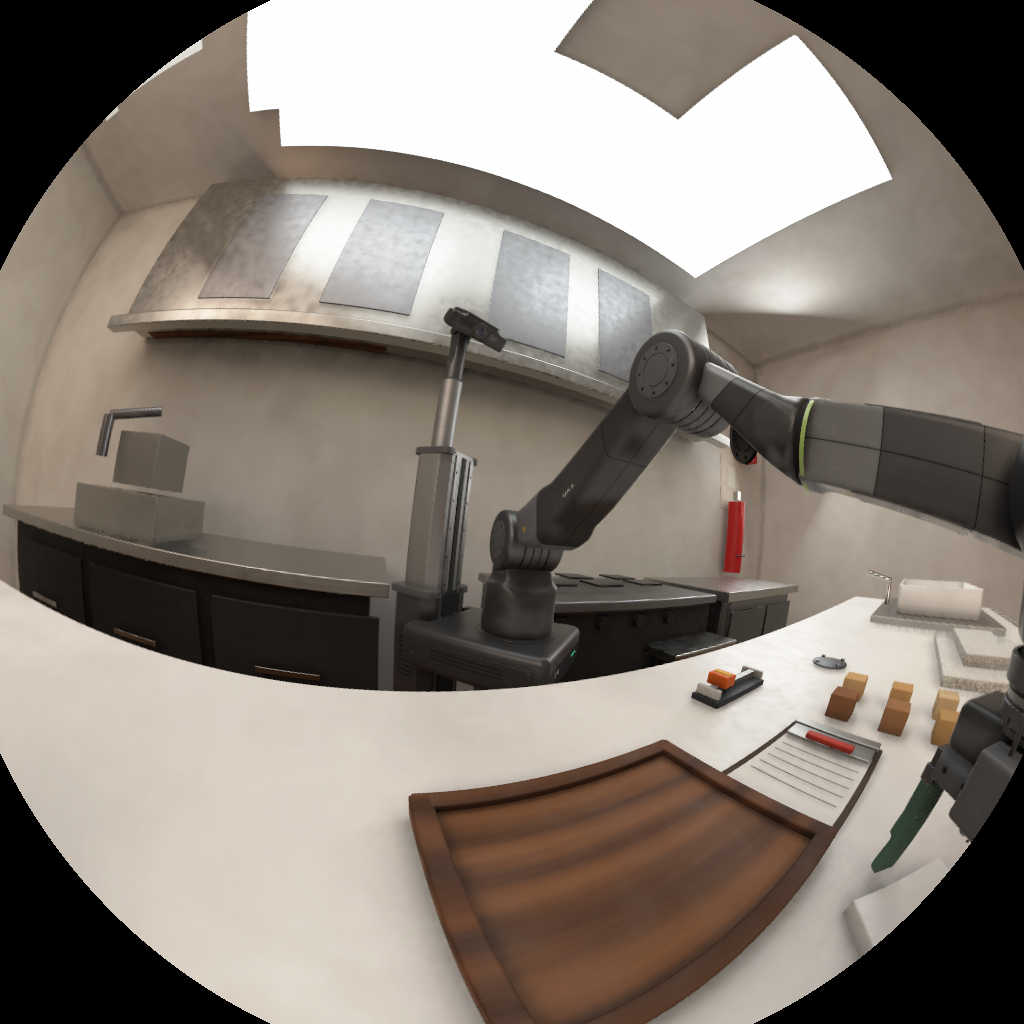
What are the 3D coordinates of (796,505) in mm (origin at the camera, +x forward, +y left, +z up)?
(2415, -2660, 61)

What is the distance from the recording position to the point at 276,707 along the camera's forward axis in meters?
0.258

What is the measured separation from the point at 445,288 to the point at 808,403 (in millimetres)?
1666

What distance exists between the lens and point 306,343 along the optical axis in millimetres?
1349

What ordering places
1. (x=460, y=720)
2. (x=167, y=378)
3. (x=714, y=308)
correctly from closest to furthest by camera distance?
(x=460, y=720), (x=167, y=378), (x=714, y=308)

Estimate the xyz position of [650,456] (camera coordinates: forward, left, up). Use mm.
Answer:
(405, -176, 70)

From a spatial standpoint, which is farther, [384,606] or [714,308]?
[714,308]

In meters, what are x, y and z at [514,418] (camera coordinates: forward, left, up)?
(1.775, -0.013, 0.499)

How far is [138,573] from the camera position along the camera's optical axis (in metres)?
0.570

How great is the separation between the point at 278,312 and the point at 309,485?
80.3 cm

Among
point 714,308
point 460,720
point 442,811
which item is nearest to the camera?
point 442,811

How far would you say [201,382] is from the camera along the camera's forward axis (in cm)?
113.0

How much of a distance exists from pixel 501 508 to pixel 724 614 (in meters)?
1.275

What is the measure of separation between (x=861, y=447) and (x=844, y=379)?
3497 millimetres

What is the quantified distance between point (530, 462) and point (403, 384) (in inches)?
30.59

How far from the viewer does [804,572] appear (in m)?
2.255

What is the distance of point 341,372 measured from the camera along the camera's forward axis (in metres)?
1.433

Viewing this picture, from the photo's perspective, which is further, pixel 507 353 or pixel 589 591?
pixel 507 353

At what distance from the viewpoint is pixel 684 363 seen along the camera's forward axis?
0.270 m

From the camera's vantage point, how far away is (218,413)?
118.4cm

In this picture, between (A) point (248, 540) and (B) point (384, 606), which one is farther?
(B) point (384, 606)

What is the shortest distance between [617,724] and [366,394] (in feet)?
5.368

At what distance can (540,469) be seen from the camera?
1827mm
